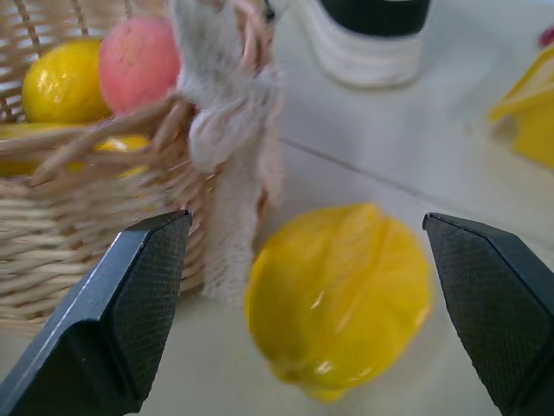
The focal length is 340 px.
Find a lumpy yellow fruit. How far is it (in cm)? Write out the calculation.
Location: (342, 295)
Endpoints: (290, 222), (386, 369)
Size in the image = sqrt((386 - 290)**2 + (369 - 222)**2) = 176 px
Actual size ~ 7.7 cm
Distance from the camera = focal length * actual size / size in the image = 340 * 7.7 / 176 = 14.9 cm
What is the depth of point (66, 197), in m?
0.11
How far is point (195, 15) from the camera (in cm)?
10.1
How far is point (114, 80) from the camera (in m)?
0.20
